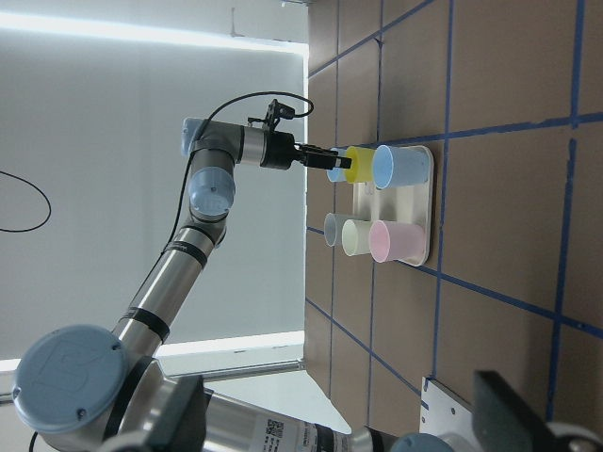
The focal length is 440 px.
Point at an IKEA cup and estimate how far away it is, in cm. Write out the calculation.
Pixel: (394, 240)
Edges: (369, 241), (425, 241)
Size in the image = 425 − 369 = 56 px
Actual size ≈ 10.0 cm
Depth = focal length × actual size / size in the image = 440 × 10.0 / 56 = 78.6 cm
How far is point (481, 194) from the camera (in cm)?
65.7
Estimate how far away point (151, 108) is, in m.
2.060
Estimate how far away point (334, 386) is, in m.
1.247
